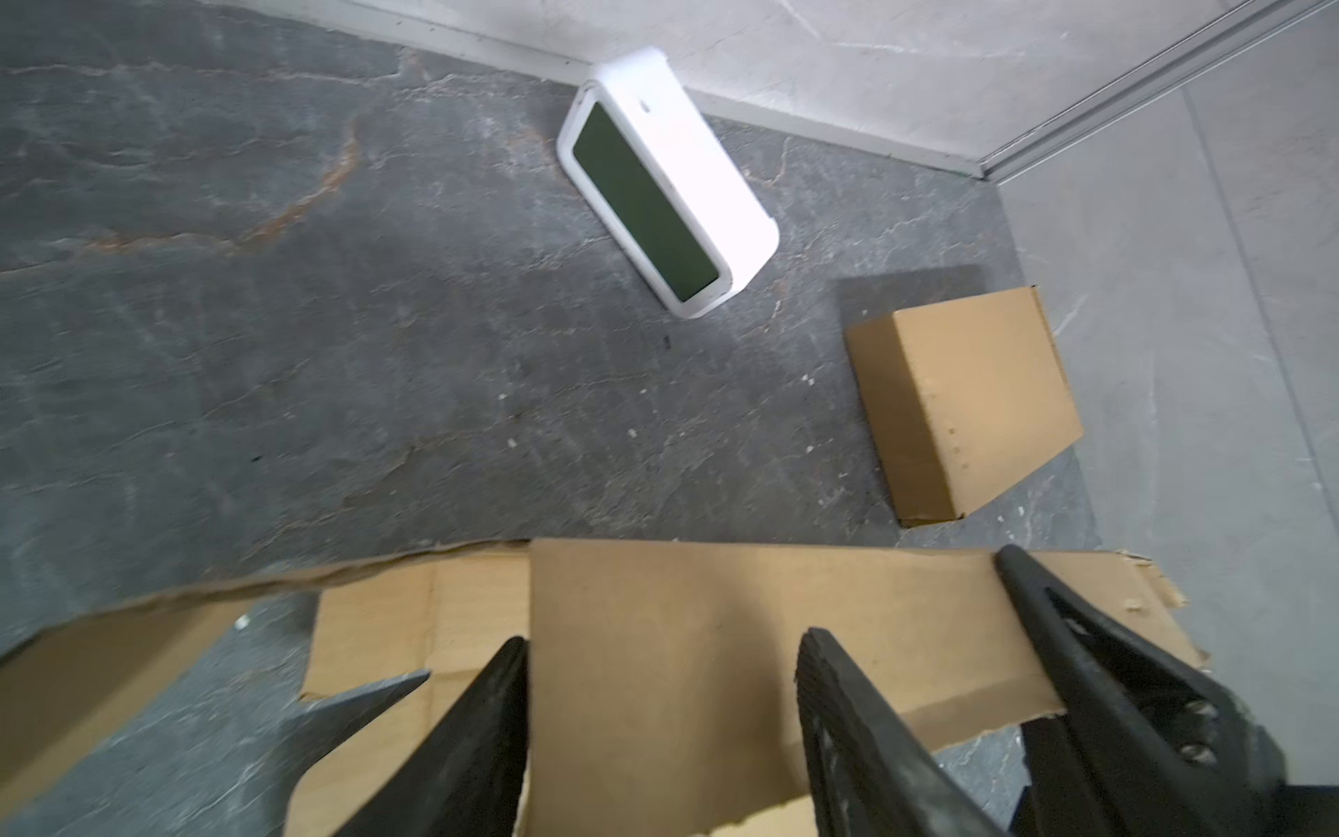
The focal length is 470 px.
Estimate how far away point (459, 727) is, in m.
0.072
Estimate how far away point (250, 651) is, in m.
0.186
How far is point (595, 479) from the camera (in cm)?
27.2
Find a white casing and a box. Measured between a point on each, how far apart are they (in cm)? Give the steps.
White casing: pixel (634, 85), depth ≈ 24.3 cm
Box: pixel (959, 373), depth ≈ 40.4 cm
Gap in the image plane ≈ 29.9 cm
Depth gap = 40.4 - 24.3 = 16.1 cm
Total distance = √(gap in the image plane² + depth gap²) = √(29.9² + 16.1²) = 34.0 cm
